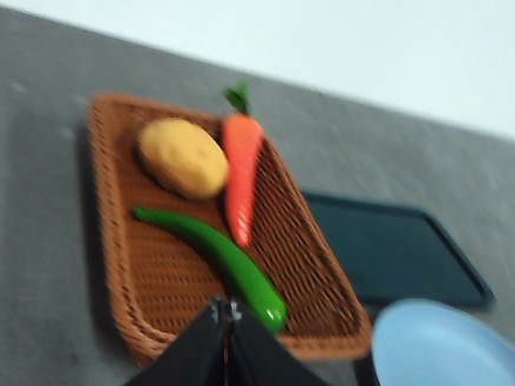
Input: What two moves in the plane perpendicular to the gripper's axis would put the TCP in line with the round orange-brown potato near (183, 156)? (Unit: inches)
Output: left by 1.5 inches, then down by 2.0 inches
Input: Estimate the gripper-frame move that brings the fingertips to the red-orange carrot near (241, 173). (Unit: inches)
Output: right by 0.5 inches, then down by 2.8 inches, then forward by 14.7 inches
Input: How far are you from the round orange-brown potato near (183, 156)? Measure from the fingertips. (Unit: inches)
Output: approximately 13.9 inches
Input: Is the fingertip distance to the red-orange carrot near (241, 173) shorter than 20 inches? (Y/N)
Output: Y
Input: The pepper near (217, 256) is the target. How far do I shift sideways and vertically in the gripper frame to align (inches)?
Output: left by 0.3 inches, then down by 4.5 inches
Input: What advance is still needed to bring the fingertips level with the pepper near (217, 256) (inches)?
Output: approximately 11.2 inches
